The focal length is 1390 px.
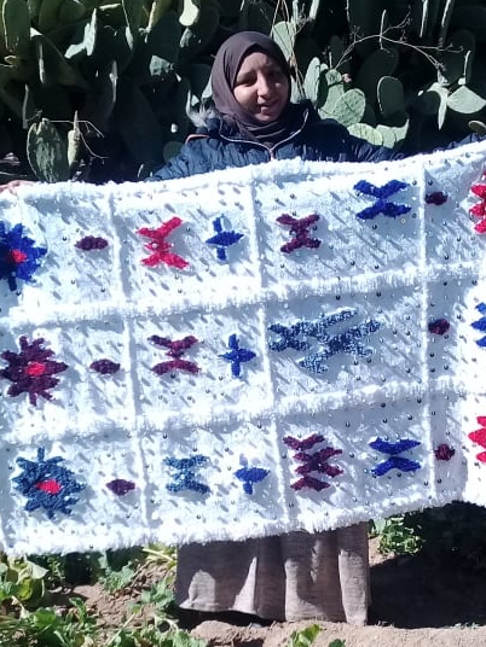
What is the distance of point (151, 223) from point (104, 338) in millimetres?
319

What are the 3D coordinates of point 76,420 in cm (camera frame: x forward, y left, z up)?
(363, 43, -25)

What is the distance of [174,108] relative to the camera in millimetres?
5773

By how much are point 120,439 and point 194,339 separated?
1.09 feet

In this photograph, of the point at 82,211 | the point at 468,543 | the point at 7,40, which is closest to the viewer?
the point at 82,211

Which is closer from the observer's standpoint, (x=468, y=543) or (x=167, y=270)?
(x=167, y=270)

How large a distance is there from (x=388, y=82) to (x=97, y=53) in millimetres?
1165

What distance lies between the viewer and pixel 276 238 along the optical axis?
3.57 m

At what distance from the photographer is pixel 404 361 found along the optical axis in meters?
3.69

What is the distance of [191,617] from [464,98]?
2.68 m

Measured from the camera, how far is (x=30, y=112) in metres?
5.57

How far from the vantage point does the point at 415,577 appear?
4.38 meters

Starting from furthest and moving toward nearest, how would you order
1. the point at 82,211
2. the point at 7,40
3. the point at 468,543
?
the point at 7,40
the point at 468,543
the point at 82,211

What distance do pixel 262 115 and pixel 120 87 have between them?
2.19 m

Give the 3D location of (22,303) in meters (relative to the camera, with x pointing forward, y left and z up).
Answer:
(3.55, 0.56, 0.05)

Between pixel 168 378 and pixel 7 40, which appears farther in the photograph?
pixel 7 40

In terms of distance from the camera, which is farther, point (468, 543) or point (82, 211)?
point (468, 543)

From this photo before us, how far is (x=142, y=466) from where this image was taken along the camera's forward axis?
3.65 metres

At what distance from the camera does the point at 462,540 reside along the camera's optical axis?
172 inches

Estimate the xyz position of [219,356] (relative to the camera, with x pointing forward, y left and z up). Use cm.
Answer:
(361, 6, -9)

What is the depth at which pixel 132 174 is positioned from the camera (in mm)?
5805

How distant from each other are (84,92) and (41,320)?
2422 millimetres

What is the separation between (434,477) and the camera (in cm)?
374
